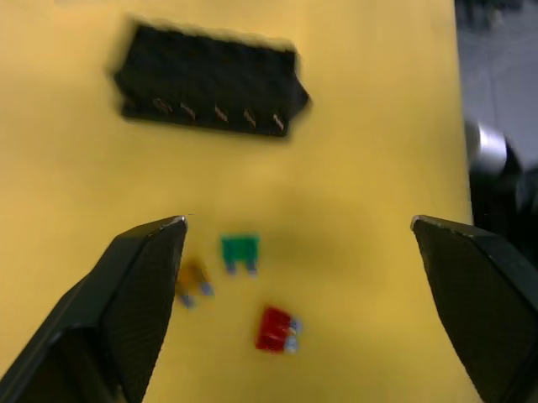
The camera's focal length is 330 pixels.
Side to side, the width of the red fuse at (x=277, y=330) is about 2 cm.
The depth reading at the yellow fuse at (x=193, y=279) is 15 cm.
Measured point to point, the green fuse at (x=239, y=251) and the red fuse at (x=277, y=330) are 4 cm apart.
